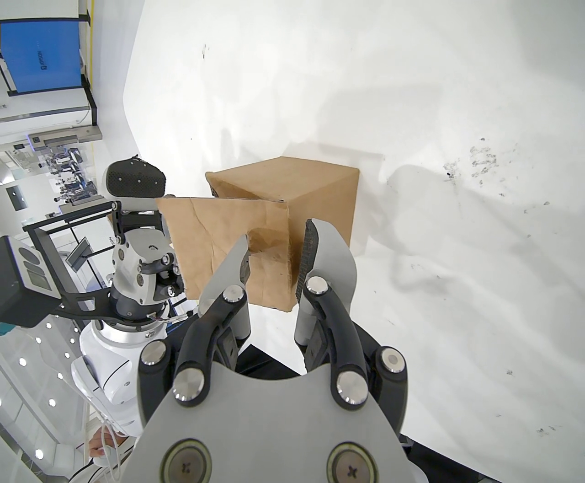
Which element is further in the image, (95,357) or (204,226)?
(95,357)

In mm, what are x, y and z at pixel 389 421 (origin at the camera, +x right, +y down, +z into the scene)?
(31, 51, 56)

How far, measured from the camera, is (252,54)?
18.2 cm

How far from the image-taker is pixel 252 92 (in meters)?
0.200

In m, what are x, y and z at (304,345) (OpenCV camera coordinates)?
(0.011, 0.046, 0.091)

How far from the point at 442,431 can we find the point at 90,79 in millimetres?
4978

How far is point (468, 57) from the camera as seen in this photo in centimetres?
9.1

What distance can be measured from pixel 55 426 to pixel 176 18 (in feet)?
21.288

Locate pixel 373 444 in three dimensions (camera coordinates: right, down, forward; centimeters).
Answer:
(2.2, 4.8, 4.7)

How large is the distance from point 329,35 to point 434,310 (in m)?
0.204

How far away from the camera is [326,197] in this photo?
0.445 feet

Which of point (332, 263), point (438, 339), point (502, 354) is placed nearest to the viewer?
point (332, 263)

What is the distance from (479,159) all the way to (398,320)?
137 millimetres

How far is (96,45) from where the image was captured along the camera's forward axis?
2.447 metres

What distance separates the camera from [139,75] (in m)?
0.361

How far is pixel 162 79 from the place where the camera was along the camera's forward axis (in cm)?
31.1

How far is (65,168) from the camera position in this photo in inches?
150.80

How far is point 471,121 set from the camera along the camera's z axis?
0.331ft

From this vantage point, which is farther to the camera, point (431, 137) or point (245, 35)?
point (245, 35)

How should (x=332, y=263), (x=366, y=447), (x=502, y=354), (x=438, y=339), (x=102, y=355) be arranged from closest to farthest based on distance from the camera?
(x=366, y=447)
(x=332, y=263)
(x=502, y=354)
(x=438, y=339)
(x=102, y=355)

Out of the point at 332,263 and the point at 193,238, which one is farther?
the point at 193,238

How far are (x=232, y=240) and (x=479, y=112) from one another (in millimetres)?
149

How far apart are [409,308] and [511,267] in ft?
0.251
